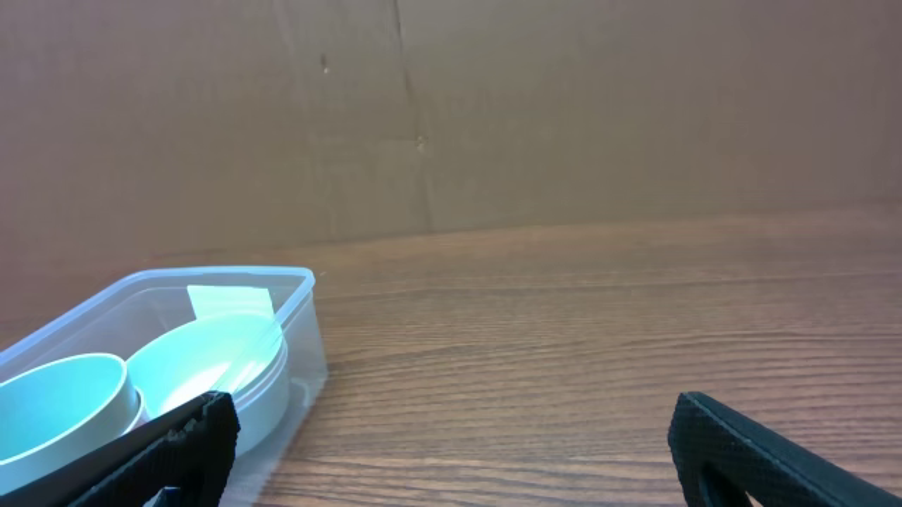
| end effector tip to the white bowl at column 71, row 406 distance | 25.8 centimeters |
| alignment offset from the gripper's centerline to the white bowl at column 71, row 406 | 20.5 centimeters to the left, 10.7 centimeters down |
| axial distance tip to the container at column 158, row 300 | 27.1 centimeters |
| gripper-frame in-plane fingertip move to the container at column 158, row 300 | 25.5 centimeters to the left, 13.3 centimeters down |
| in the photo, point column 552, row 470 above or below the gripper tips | below |
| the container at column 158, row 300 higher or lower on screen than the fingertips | higher |
